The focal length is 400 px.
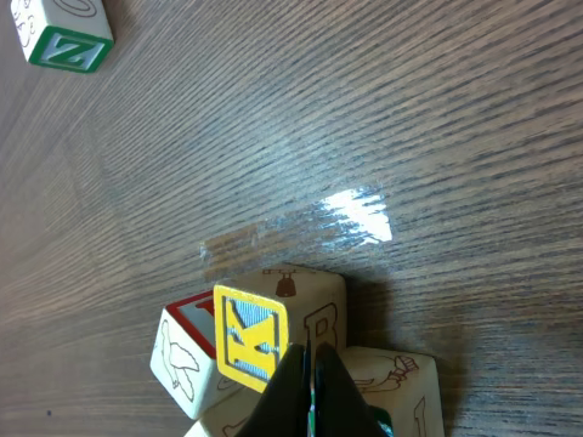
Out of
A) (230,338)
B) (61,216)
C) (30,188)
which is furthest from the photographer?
(30,188)

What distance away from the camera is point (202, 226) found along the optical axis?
0.169 m

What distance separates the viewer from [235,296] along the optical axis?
11.4 cm

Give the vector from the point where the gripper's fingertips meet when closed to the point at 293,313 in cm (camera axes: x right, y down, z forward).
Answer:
(-0.4, -1.0, 0.9)

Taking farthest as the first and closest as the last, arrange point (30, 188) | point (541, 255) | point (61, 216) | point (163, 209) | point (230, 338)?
point (30, 188) > point (61, 216) > point (163, 209) > point (230, 338) > point (541, 255)

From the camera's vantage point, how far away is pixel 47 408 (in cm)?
32.6

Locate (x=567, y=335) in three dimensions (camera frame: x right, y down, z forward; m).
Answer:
(0.065, 0.027, 0.088)

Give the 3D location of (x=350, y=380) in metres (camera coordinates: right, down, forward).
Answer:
(0.011, 0.030, 0.073)

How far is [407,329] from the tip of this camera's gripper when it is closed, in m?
0.035

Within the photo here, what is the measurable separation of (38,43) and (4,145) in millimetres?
173

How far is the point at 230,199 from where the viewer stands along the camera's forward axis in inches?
6.14

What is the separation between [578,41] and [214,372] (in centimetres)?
13.4

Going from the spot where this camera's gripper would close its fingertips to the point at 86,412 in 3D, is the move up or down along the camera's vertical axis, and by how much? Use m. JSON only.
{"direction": "down", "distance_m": 0.098}

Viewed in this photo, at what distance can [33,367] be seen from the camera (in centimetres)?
33.5

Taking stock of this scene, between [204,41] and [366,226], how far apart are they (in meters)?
0.097

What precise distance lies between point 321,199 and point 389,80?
42 millimetres

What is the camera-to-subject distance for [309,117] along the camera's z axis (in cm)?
12.7

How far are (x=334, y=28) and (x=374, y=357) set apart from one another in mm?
98

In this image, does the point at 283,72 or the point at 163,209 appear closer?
the point at 283,72

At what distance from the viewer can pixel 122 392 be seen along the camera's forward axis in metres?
0.237

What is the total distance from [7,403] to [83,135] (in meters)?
0.326

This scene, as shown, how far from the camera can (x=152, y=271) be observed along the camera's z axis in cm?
19.9

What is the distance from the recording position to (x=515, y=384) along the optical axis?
97 millimetres

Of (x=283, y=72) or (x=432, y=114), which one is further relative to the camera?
(x=283, y=72)

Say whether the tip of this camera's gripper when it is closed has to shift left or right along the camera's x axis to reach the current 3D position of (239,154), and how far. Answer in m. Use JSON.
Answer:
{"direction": "left", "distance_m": 0.024}

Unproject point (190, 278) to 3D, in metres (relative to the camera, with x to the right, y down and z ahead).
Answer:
(-0.045, 0.027, 0.180)
